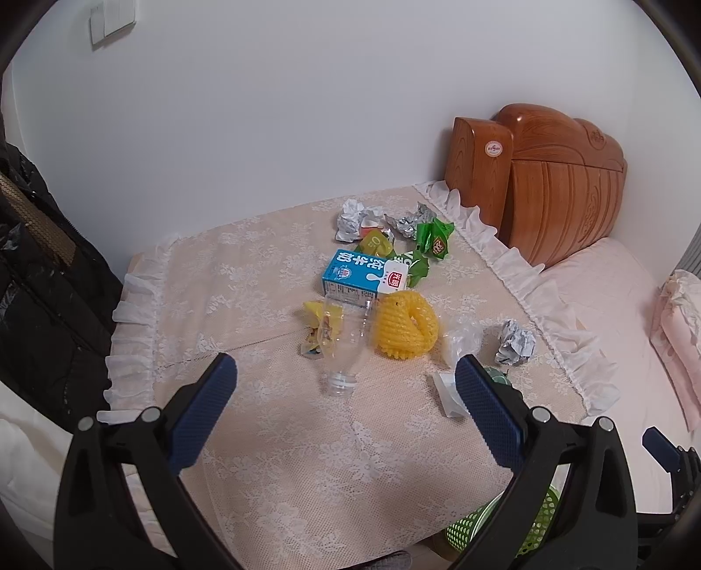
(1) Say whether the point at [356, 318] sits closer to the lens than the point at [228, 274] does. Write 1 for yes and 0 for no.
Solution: 1
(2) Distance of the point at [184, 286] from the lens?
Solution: 0.396m
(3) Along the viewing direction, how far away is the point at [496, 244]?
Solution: 0.459m
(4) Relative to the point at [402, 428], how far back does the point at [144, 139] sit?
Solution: 0.066m
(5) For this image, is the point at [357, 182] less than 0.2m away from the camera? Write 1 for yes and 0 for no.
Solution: 0
